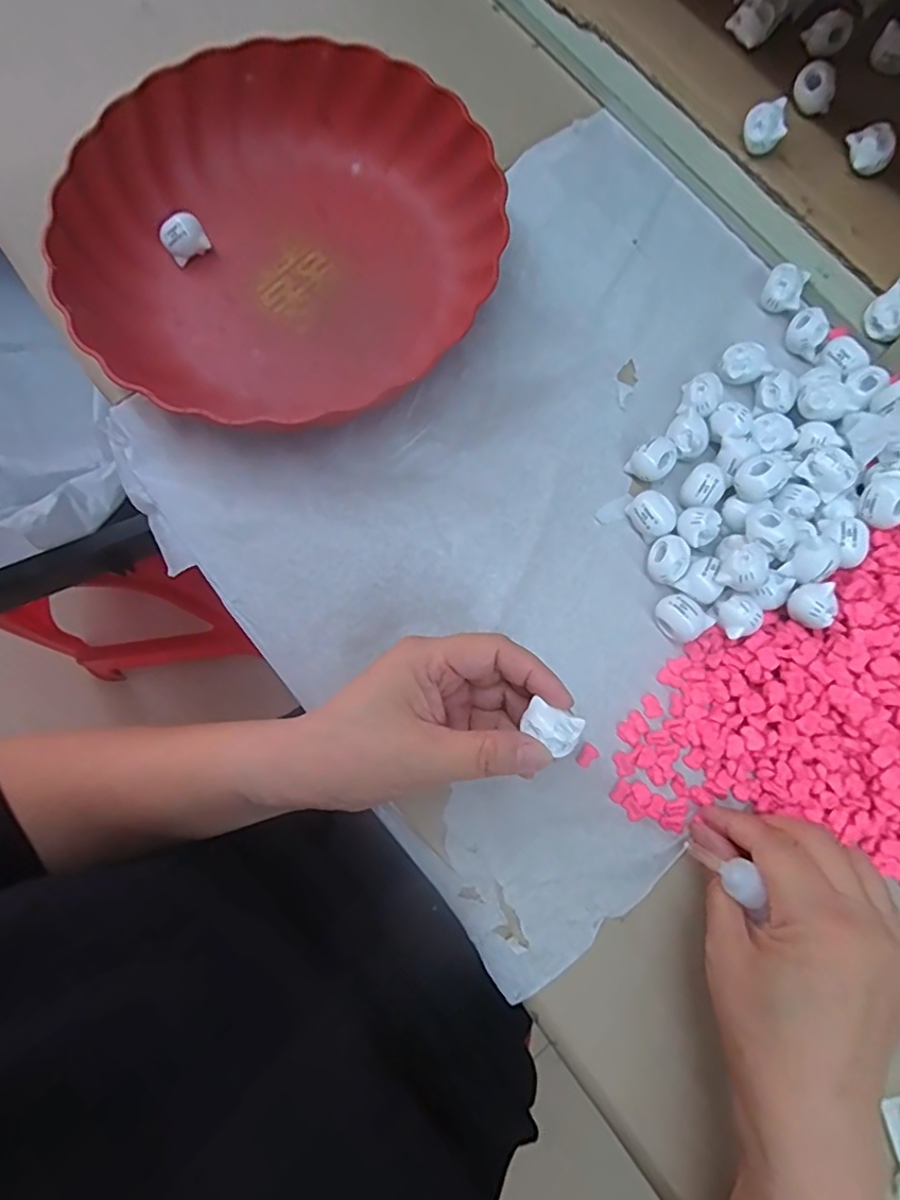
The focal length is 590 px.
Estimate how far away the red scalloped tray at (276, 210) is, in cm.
34.6
